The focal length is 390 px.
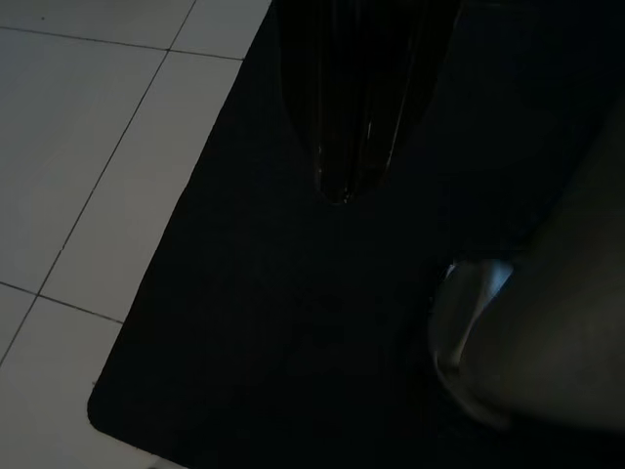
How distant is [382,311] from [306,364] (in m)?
0.144

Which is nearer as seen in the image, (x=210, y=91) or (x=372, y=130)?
(x=372, y=130)

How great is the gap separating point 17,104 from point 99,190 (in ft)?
1.122

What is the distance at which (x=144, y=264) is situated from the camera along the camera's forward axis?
0.700 metres

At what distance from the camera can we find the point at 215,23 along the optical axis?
0.903 m

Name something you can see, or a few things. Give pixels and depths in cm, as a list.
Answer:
- black mat (293, 323): 61.5 cm

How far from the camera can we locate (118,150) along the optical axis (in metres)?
0.813

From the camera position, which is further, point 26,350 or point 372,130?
point 26,350

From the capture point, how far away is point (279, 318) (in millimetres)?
621

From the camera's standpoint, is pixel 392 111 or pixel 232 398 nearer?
pixel 392 111

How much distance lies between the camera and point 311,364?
0.590 meters

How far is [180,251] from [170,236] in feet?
0.128

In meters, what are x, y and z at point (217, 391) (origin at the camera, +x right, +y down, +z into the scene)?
(-0.147, 0.230, 0.594)

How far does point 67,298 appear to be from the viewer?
70.2cm

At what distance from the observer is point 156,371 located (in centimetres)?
61.6

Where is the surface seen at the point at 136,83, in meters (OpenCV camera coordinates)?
(-0.400, -0.358, 0.869)

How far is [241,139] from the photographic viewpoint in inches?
29.79

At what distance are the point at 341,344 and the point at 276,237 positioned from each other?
21.0 cm
